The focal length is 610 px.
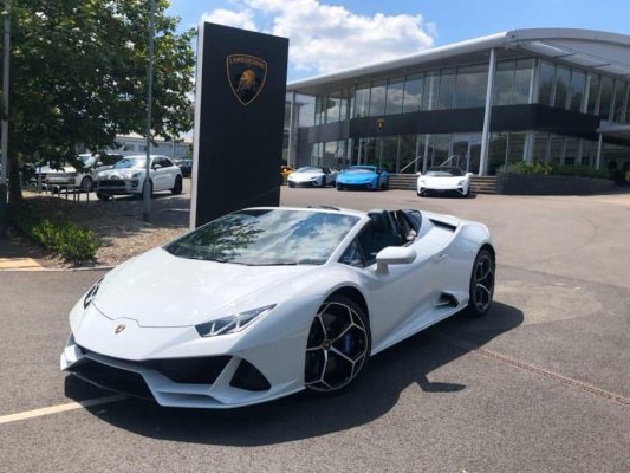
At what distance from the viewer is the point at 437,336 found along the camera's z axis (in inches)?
225

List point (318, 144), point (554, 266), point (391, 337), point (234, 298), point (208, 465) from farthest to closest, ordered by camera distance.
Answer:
point (318, 144) > point (554, 266) > point (391, 337) > point (234, 298) > point (208, 465)

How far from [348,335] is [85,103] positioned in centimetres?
1303

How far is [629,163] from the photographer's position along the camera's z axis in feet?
126

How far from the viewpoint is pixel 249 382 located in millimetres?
3562

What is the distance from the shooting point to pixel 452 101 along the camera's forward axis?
112 ft

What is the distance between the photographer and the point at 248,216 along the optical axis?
5.52 meters

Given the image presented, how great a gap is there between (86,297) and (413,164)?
108 ft

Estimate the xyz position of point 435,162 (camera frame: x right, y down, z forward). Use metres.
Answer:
(6.84, -4.19, 34.89)

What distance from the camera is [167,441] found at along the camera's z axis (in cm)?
340

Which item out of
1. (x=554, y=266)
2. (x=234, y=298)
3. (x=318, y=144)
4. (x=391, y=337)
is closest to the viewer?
(x=234, y=298)

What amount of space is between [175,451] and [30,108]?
41.8 ft

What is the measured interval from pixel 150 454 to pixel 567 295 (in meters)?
6.06

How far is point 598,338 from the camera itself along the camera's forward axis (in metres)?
5.78

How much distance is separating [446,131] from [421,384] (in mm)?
30837

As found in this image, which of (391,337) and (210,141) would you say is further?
(210,141)

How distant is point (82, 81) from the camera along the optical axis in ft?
47.8

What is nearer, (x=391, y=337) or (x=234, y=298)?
(x=234, y=298)

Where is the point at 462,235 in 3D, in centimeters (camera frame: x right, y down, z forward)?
(150, -1, 623)

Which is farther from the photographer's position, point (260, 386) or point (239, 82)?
point (239, 82)

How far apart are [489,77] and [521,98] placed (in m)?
2.66

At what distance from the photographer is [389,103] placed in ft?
127

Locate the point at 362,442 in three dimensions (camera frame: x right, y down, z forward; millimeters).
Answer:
(268, 1167, 3478)
